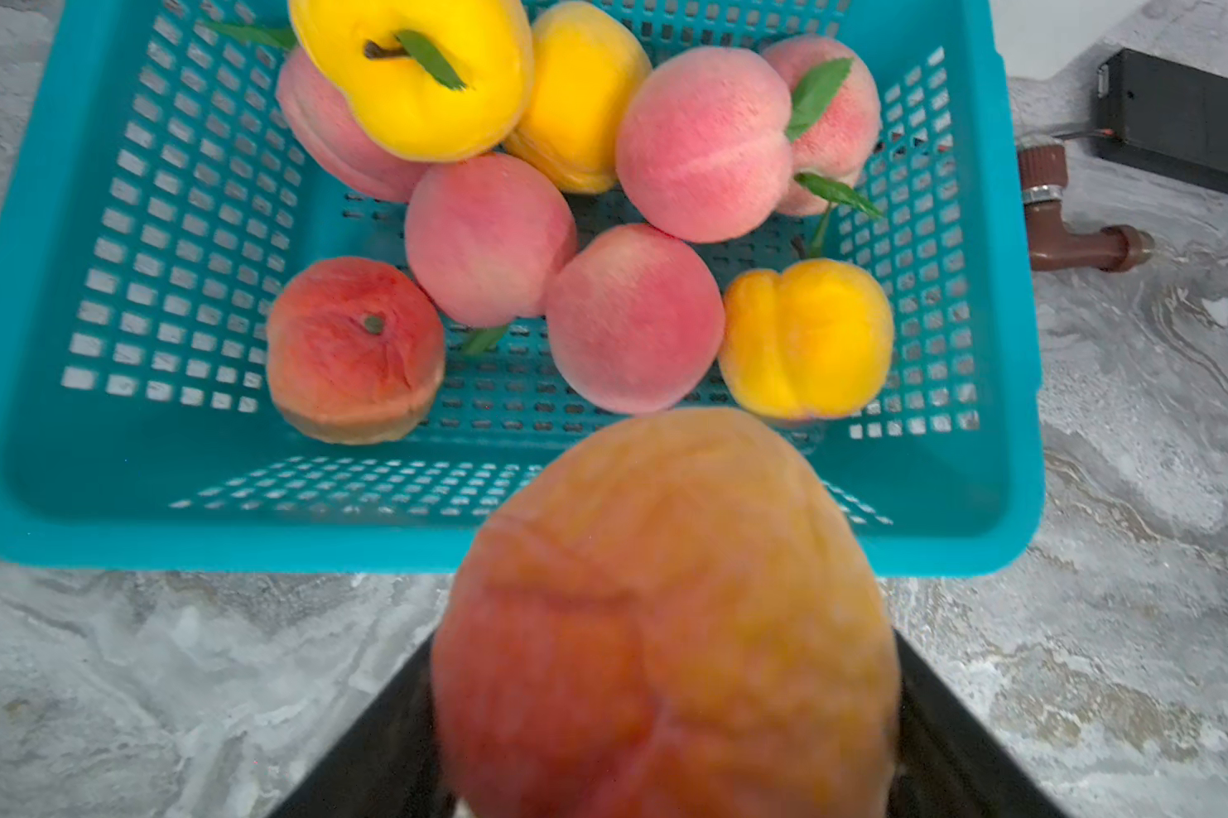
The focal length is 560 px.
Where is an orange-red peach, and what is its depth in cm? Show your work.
Location: (634, 306)
Endpoints: (571, 385), (698, 257)
Size in the image = √((698 − 571)² + (385 − 257)²) = 180 px
Physical size ≈ 7.3 cm
Distance = focal length × physical size ÷ size in the image = 560 × 7.3 ÷ 180 = 22.7 cm
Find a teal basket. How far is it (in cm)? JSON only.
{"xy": [127, 455], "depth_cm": 19.5}
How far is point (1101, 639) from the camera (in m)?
0.30
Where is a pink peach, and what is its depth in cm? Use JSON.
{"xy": [314, 107], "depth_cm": 23.5}
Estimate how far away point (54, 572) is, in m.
0.24
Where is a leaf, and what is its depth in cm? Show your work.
Location: (816, 89)
Endpoints: (786, 135), (836, 59)
Size in the image = √((836 − 786)² + (135 − 59)²) = 91 px
Physical size ≈ 3.6 cm
Distance = focal length × physical size ÷ size in the image = 560 × 3.6 ÷ 91 = 22.2 cm
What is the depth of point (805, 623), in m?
0.07
